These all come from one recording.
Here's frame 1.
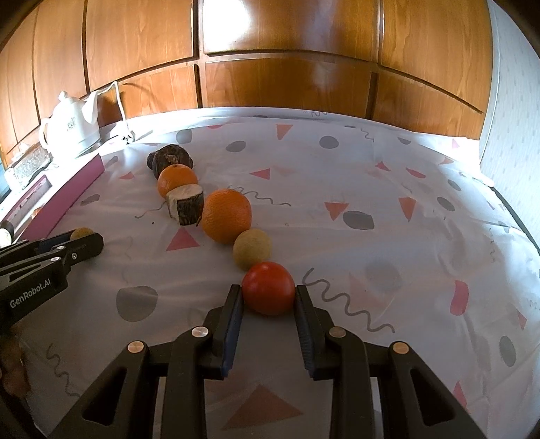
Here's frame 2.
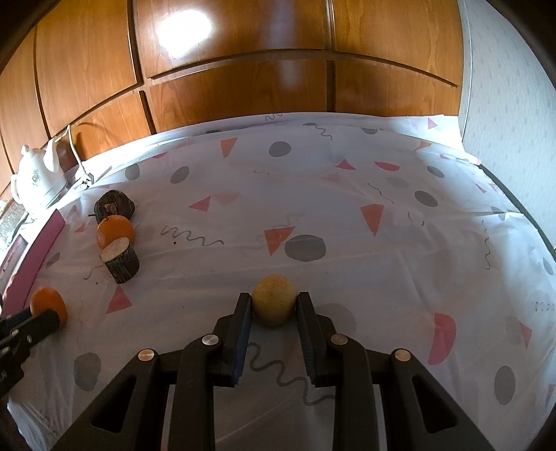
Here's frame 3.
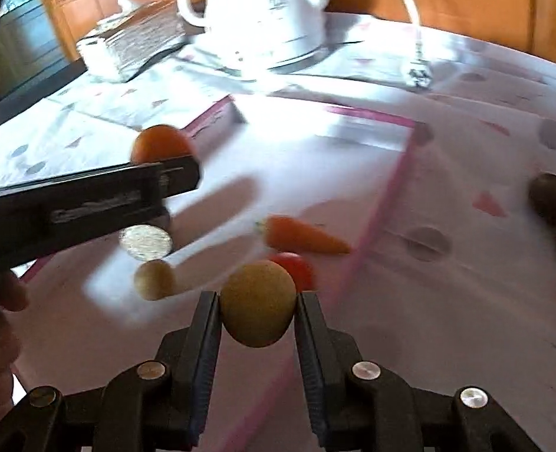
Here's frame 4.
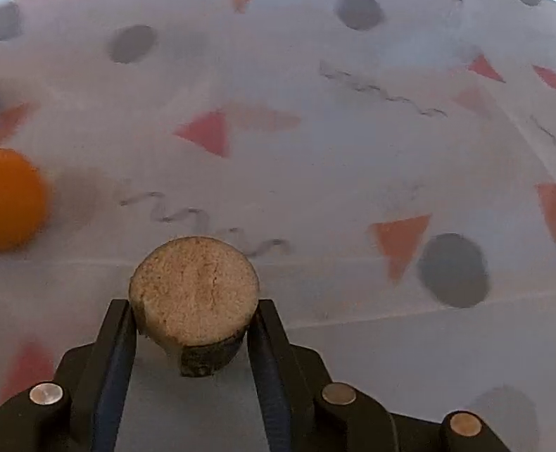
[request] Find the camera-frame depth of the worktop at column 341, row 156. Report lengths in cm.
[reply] 18.5 cm.
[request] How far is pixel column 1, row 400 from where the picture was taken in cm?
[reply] 10.9 cm.
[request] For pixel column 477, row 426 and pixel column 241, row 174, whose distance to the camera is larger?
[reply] Pixel column 241, row 174.
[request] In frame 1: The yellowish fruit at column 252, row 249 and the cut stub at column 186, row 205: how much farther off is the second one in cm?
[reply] 3.2 cm.
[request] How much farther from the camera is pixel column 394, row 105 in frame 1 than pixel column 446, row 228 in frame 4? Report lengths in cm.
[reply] 21.9 cm.
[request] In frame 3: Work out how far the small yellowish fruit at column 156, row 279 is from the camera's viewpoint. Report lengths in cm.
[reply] 20.2 cm.
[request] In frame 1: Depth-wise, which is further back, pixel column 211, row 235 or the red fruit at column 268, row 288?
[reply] Pixel column 211, row 235.
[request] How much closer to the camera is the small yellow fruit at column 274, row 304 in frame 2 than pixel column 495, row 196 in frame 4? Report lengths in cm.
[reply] 6.8 cm.
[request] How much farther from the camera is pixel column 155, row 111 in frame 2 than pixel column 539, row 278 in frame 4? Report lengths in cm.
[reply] 18.9 cm.
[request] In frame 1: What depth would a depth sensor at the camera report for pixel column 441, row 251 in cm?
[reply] 15.0 cm.
